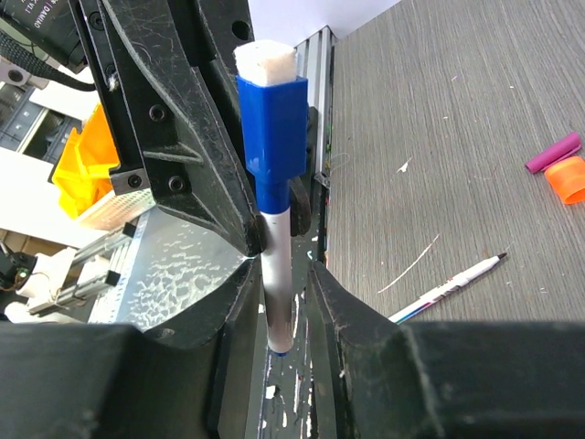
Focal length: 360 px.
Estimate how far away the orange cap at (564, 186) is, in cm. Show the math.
Real size ~ 3.5 cm
Opposite edges: (564, 159), (564, 203)
Size in the image = 203 - 159 = 44 px
Depth = focal length * real size / size in the image = 360 * 3.5 / 44 = 28.6 cm
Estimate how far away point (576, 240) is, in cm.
26.3
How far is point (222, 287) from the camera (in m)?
0.108
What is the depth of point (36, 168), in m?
3.169
